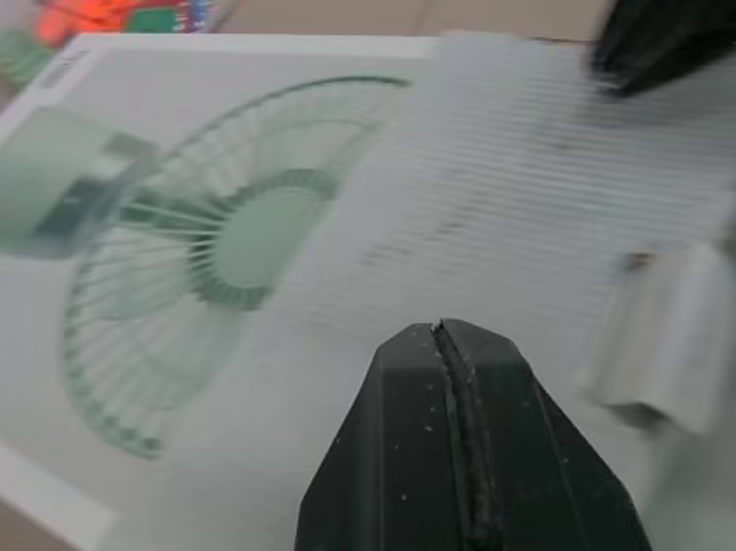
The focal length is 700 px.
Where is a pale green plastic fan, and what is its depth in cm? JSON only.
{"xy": [200, 239], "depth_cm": 16.3}
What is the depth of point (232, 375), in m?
0.13
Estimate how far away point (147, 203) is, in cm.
17.8
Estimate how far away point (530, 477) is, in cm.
6.5
